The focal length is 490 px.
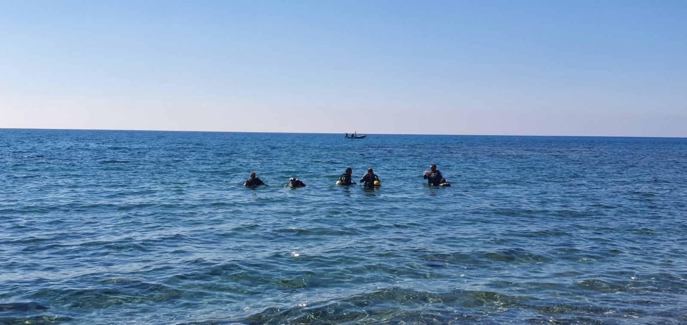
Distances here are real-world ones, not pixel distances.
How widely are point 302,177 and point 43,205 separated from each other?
17.2 meters

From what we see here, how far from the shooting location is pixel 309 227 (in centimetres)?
1656

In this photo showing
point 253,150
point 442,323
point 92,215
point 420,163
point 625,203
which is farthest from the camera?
point 253,150

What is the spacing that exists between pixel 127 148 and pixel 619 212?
243ft

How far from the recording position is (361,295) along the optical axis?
992 centimetres

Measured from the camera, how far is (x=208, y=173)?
3603cm

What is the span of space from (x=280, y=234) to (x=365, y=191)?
11387 mm

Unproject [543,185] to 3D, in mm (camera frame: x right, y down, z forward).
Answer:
(12566, 1431, 30703)

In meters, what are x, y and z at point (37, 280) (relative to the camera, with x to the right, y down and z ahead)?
(-6.65, 2.56, 10.61)

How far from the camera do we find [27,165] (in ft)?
133

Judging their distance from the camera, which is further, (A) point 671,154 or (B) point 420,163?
(A) point 671,154

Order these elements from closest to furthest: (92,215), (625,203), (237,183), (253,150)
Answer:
(92,215)
(625,203)
(237,183)
(253,150)

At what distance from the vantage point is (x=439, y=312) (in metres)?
9.07

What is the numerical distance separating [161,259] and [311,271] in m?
3.95

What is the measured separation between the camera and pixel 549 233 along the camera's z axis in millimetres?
15859

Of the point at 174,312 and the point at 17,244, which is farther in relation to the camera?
the point at 17,244

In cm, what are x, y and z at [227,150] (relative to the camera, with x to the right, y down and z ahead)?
(-1862, -200, 7856)

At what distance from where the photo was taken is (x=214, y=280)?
10.7 meters

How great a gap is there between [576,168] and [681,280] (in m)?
36.7

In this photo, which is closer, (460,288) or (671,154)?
(460,288)

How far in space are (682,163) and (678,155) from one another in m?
25.0

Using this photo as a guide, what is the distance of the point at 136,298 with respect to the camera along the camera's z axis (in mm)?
9648

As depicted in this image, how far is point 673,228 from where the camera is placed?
667 inches
